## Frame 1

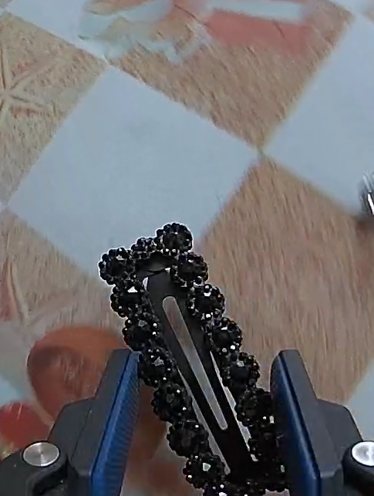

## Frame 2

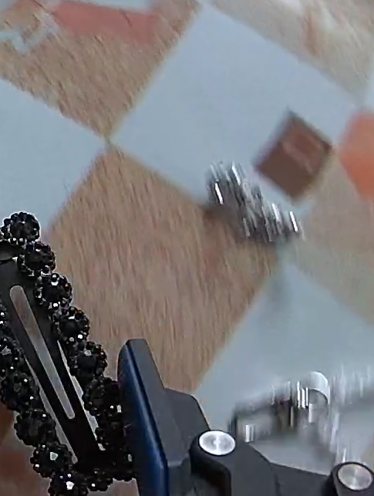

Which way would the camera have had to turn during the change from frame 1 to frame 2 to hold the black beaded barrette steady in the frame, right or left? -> left
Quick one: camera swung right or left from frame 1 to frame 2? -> right
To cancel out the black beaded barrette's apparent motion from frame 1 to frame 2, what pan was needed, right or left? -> left
